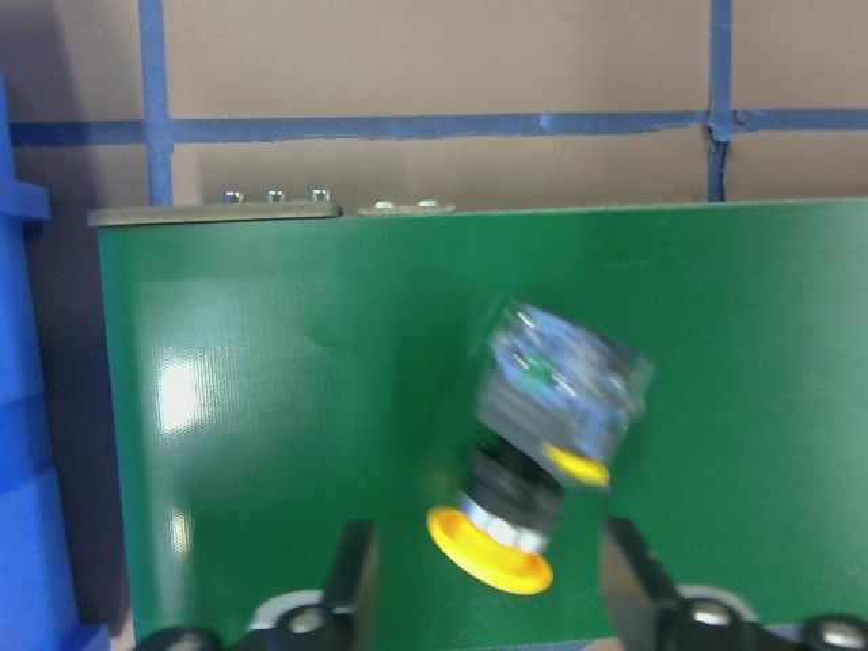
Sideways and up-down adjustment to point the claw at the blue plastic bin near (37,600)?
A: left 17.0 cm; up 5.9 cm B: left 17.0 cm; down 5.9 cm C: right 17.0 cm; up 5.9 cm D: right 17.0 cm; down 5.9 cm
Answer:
B
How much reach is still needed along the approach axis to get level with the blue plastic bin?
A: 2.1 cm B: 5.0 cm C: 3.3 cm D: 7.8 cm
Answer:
D
